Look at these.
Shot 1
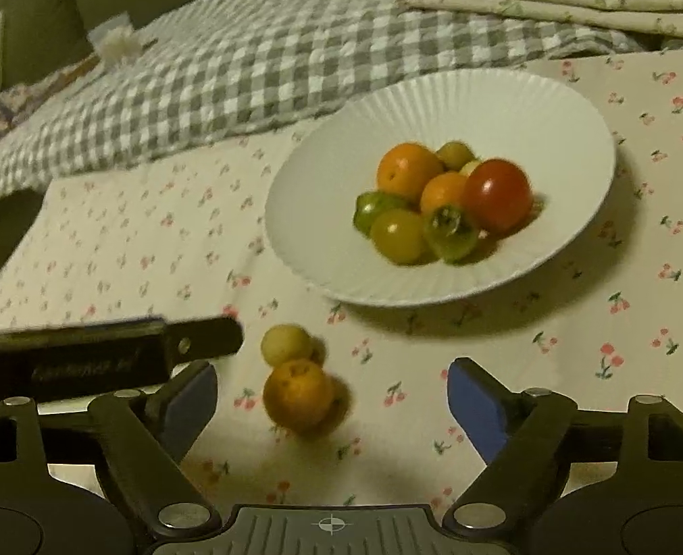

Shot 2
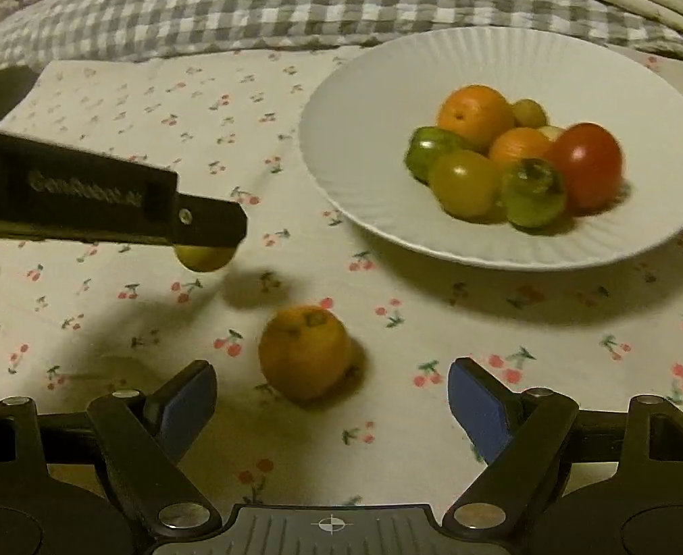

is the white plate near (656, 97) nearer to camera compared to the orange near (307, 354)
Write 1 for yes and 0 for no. 0
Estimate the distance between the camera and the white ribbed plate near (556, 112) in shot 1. 28.7 cm.
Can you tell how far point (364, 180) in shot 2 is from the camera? 23.1 cm.
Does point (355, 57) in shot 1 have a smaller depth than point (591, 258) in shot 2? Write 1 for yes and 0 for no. 0
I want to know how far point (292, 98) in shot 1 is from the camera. 45.0 cm.
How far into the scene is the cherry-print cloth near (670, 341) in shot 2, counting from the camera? 17.4 cm.
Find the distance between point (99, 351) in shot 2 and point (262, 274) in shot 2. 8.8 cm.
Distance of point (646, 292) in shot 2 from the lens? 19.2 cm.
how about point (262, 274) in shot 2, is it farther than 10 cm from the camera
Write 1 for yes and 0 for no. 1
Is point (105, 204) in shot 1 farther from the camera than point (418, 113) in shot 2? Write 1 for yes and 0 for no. 1
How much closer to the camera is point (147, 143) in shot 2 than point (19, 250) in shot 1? 18.8 cm.
